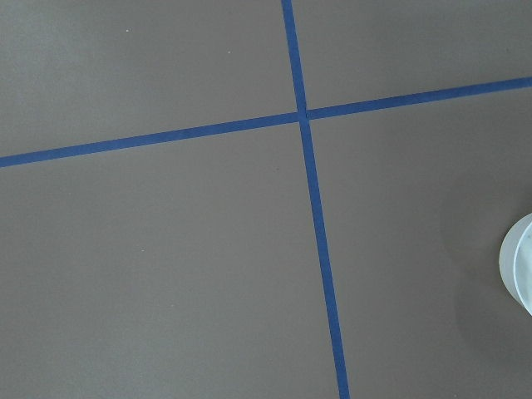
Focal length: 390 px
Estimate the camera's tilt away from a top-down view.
2 degrees.
